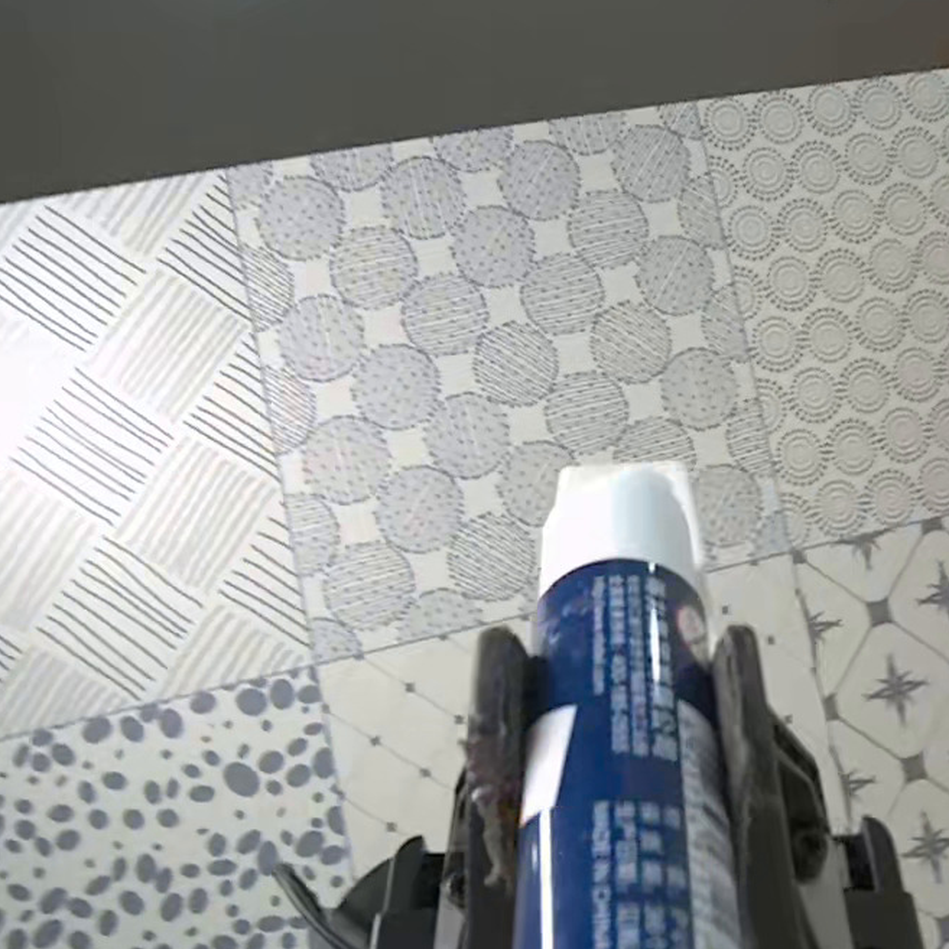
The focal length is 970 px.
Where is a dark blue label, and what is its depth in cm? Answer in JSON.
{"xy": [624, 893], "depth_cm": 9.7}
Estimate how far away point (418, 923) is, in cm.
18.1
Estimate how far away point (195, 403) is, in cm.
67.0
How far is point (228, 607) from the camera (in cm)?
66.1
